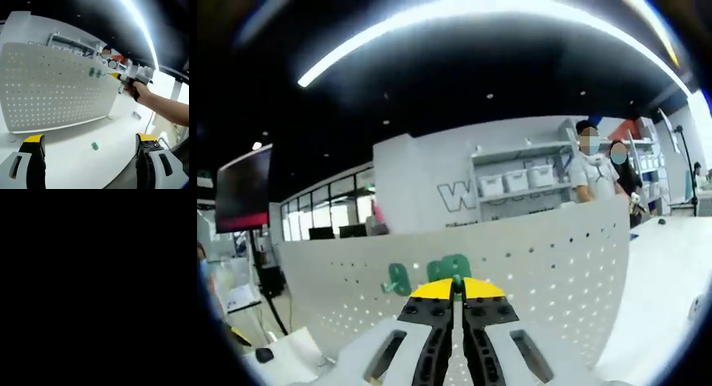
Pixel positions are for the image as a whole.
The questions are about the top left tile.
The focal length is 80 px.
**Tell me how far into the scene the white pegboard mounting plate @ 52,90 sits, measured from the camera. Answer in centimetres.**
29.9 centimetres

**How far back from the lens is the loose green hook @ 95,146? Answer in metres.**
0.340 metres

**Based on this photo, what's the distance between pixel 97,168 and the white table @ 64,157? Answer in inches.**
5.4 inches

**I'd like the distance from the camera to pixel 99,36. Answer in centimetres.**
282.2 centimetres

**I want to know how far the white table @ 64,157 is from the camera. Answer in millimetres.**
242 millimetres

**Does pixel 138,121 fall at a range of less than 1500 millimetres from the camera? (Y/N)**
Y

